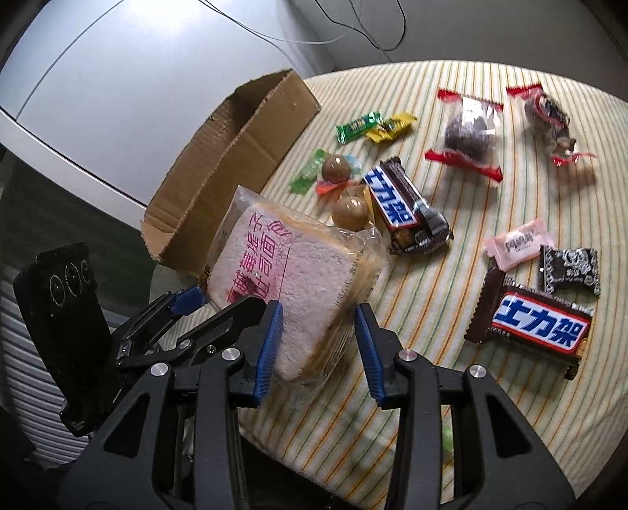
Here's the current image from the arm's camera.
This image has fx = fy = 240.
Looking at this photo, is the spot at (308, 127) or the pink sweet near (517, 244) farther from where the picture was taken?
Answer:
spot at (308, 127)
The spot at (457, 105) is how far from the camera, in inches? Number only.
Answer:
5.0
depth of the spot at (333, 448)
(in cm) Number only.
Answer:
11.2
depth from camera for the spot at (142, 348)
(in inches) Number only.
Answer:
5.3
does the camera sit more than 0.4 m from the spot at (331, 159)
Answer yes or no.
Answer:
no
